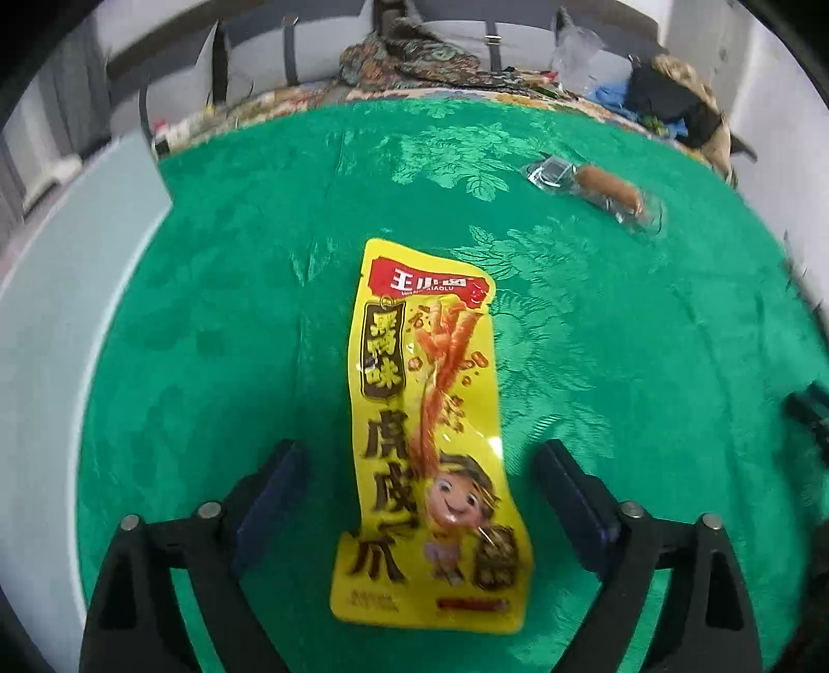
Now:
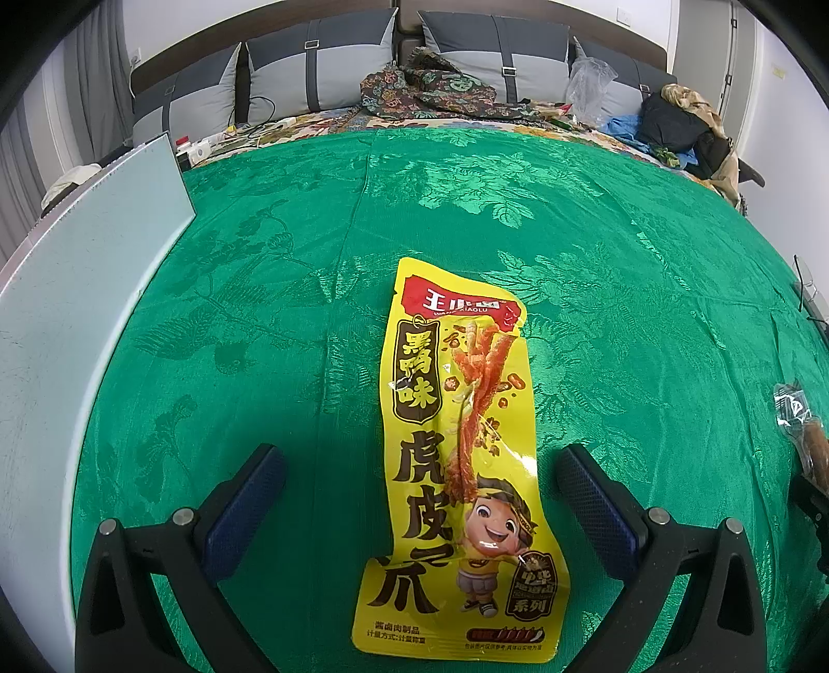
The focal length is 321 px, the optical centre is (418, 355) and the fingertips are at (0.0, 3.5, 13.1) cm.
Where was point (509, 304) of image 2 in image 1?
[477, 281]
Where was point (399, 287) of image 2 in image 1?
[366, 269]
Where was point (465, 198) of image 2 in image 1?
[439, 172]
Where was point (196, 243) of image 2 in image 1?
[174, 232]
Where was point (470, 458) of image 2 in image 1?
[433, 436]
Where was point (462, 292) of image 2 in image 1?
[430, 270]
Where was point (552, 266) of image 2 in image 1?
[524, 240]
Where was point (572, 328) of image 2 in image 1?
[542, 304]
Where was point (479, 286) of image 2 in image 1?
[447, 263]
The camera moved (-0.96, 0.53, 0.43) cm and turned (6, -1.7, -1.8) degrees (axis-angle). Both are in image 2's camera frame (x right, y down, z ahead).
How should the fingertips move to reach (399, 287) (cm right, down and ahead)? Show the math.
In image 1: (366, 269)
Lens distortion: small
Without the rotation = (366, 269) rotated by (-6, 1.7, 1.8) degrees = (379, 303)
Parallax in x = 379 − 399 = -20 px
Pixels from centre = 379 − 418 = -39 px
Depth = (focal length × move right − pixels from centre × move ahead) / parallax = (321 × (-0.96) − (-39) × 0.43) / (-20) = (-308.16 − (-16.77)) / (-20) = -291.39 / (-20) = 14.6 cm
Right of the camera = (x − centre x) × depth / focal length = (399 − 418) × 14.6 / 321 = -0.9 cm
Down from the camera = (y − centre y) × depth / focal length = (287 − 355) × 14.6 / 321 = -3.1 cm
Offset = (right, down, depth) − fingertips = (-0.9, -3.1, 14.6) − (0.0, 3.5, 13.1) = (-0.9, -6.6, 1.5) cm
Between the fingers? no
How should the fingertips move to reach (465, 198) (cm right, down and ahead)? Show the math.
In image 1: (439, 172)
Lens distortion: too large to triangulate
Estimated depth ≈ 22.4 cm
Right of the camera ≈ 3.6 cm
Down from the camera ≈ -12.1 cm
Offset = (right, down, depth) − fingertips = (3.6, -12.1, 22.4) − (0.0, 3.5, 13.1) = (3.6, -15.6, 9.3) cm
Between the fingers? no
